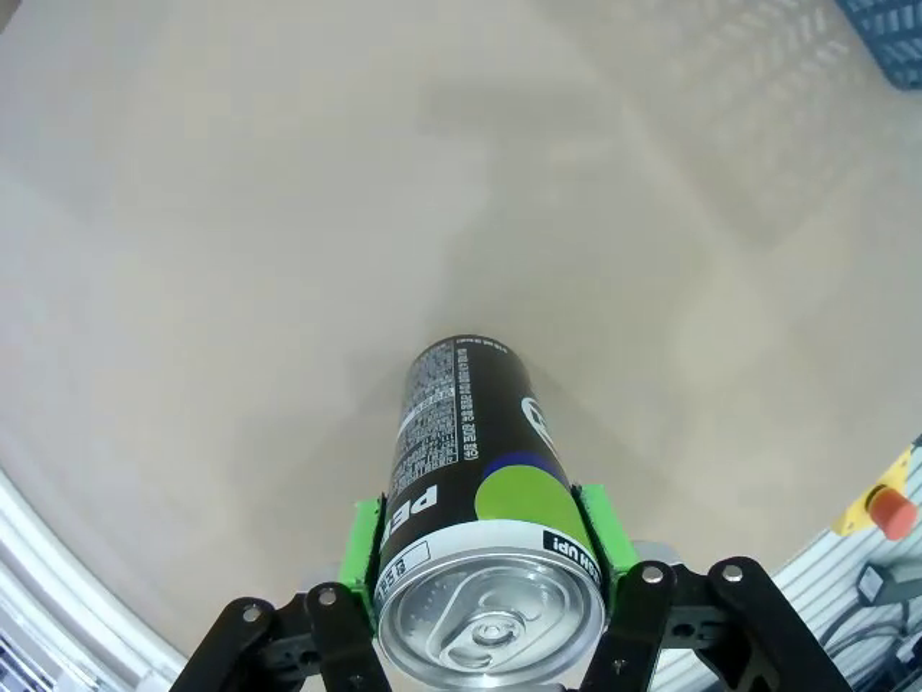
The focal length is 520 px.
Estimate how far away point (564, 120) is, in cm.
20.5
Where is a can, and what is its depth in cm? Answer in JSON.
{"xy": [487, 597], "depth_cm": 10.3}
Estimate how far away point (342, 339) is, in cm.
23.7
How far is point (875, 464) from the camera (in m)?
0.256
